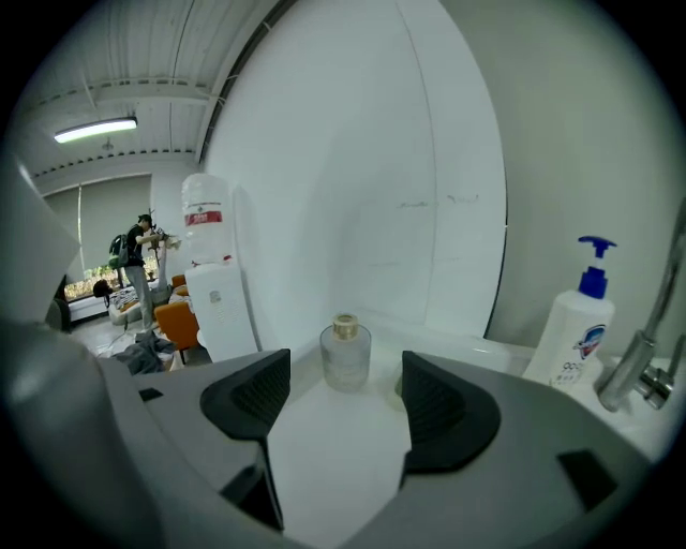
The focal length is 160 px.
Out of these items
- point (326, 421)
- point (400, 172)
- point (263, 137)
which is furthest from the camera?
point (263, 137)

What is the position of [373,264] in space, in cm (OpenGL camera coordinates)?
(5.5, 1.6, -29.2)

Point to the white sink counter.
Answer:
[322,430]

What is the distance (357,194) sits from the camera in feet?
0.94

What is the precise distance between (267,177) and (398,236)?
1.749 feet

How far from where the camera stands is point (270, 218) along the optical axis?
527 mm

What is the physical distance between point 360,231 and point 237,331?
3.100ft

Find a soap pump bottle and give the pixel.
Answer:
[576, 324]

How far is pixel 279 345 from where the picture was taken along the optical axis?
2.312ft

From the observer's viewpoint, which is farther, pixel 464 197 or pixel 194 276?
pixel 194 276

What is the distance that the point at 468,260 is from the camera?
189 millimetres

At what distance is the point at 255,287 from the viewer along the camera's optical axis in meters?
0.76

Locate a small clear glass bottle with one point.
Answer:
[346,358]

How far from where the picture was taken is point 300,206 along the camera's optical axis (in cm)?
40.3

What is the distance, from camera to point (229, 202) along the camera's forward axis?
776mm

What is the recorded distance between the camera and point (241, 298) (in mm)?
830

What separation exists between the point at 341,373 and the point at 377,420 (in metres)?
0.07

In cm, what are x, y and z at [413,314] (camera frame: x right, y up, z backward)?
(11.8, -7.1, -25.8)

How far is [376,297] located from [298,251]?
0.855 ft

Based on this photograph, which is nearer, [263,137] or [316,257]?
[316,257]
